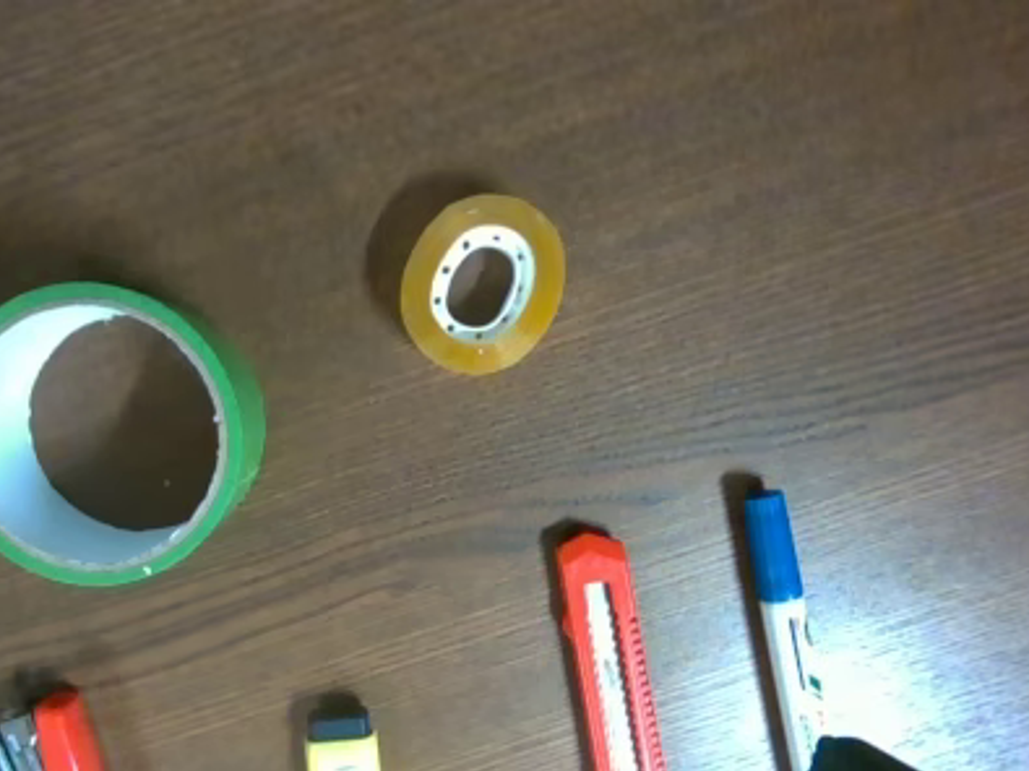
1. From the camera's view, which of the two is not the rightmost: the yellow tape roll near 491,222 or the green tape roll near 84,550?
the green tape roll
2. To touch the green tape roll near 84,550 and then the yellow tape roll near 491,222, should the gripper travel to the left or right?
right
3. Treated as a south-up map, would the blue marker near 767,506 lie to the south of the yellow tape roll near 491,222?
no
